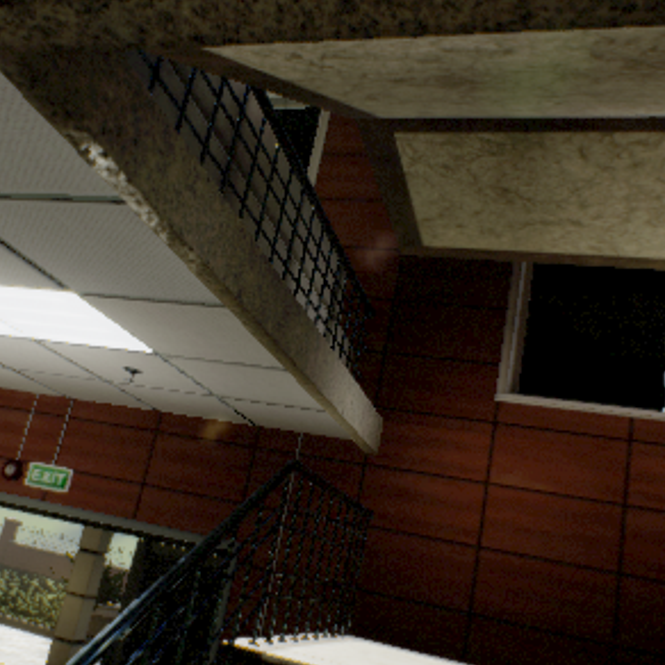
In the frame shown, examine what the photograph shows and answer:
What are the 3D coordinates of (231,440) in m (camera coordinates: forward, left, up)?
(6.51, 0.93, -0.98)

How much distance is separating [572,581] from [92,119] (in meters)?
4.87

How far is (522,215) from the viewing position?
5.72 meters

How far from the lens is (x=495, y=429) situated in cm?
600

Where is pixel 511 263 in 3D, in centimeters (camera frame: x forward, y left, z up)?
(648, -153, 60)

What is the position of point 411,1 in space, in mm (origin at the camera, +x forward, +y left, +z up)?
(1395, -142, 618)

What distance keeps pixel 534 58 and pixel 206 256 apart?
135 centimetres

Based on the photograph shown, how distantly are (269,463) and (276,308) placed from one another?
9.99 feet

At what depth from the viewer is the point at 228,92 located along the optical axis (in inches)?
145

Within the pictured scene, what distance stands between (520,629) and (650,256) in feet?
10.0

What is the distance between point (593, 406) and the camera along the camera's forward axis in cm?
579

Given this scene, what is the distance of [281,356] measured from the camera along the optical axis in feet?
12.6

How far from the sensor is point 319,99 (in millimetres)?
3739

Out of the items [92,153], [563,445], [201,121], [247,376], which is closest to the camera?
[92,153]

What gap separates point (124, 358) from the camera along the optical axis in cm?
498

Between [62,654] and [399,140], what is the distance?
11.1 meters

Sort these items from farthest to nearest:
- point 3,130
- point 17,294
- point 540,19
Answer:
point 17,294 > point 3,130 > point 540,19

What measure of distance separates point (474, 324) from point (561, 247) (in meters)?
0.93

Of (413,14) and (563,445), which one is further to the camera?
(563,445)

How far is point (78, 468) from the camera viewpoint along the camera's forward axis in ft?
22.2

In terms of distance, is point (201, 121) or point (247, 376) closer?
point (201, 121)

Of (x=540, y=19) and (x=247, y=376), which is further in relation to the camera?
(x=247, y=376)

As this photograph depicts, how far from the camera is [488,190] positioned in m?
5.47
